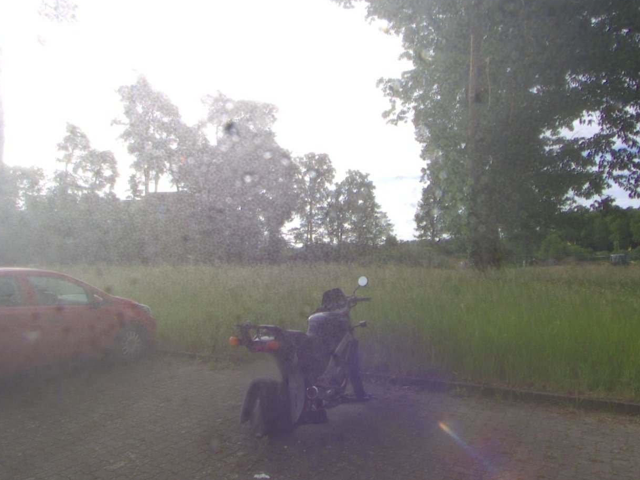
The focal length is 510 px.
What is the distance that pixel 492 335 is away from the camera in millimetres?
6448

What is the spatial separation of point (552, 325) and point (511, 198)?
1515 centimetres

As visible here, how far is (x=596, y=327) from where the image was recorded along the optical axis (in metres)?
6.75

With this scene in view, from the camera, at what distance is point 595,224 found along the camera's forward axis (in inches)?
1070

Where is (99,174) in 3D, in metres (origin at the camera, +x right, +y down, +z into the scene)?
(-31.44, -8.93, 71.75)

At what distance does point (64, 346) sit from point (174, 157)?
52.8m

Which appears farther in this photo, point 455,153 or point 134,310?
point 455,153

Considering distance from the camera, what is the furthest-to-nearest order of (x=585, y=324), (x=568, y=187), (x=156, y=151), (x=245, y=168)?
(x=245, y=168), (x=156, y=151), (x=568, y=187), (x=585, y=324)

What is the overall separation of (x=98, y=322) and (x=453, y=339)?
480cm

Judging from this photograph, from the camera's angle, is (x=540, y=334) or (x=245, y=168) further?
(x=245, y=168)

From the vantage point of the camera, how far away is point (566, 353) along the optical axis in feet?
19.8

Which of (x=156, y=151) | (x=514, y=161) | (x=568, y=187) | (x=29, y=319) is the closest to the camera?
(x=29, y=319)

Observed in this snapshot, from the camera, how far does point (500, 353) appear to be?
626 cm

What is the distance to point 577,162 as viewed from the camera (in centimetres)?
2580

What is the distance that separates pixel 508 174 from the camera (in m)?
20.0

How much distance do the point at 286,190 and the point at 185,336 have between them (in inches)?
1908

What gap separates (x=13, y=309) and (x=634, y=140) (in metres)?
26.8

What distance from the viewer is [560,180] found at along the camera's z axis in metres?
24.4

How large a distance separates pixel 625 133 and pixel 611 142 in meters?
0.63

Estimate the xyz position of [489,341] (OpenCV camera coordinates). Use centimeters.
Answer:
(213, 123, 659)

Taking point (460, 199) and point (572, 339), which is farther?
point (460, 199)

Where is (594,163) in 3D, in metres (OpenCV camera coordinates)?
(12.87, -3.46, 25.18)

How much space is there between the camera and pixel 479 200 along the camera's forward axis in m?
24.4
